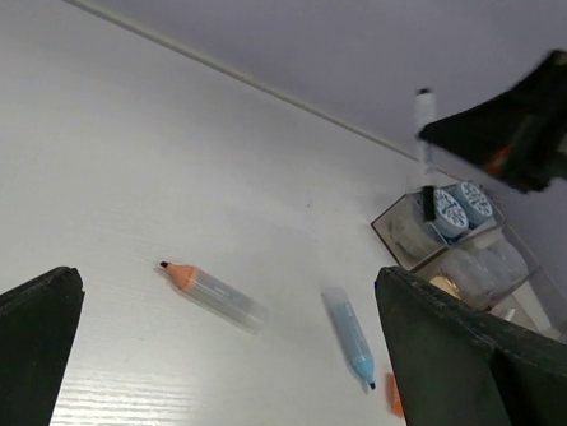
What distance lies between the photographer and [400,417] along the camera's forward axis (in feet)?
1.526

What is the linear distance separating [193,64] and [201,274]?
12.52 inches

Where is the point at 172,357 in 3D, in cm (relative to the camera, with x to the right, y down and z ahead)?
(-8.2, 10.6, 35.9)

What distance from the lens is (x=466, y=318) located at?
10.1 cm

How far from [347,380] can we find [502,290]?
277 millimetres

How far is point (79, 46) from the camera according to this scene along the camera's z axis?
50.6 cm

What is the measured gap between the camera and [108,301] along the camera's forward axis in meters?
0.355

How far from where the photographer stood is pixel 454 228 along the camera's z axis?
61.0 cm

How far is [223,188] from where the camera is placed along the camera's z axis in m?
0.509

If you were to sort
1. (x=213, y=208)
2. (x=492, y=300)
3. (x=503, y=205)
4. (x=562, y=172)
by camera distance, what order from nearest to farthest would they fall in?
1. (x=562, y=172)
2. (x=213, y=208)
3. (x=492, y=300)
4. (x=503, y=205)

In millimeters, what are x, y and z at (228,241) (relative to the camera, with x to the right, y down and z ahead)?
(-52, 27, 467)

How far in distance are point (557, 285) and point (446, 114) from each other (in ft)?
1.101

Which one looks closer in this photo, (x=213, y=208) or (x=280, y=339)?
(x=280, y=339)

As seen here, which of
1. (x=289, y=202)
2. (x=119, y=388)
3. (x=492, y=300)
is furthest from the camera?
(x=492, y=300)

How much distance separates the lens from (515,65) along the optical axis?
0.781 metres

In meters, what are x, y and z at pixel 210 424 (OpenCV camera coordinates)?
(-0.052, 0.150, 0.347)

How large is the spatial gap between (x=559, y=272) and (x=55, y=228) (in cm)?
79.8

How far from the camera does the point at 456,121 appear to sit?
1.359 ft

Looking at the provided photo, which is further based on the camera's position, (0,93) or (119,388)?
(0,93)

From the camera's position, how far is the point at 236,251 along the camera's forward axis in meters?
0.465

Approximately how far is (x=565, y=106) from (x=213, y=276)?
0.958ft

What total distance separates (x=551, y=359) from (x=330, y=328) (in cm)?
41.1

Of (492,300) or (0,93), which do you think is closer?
(0,93)
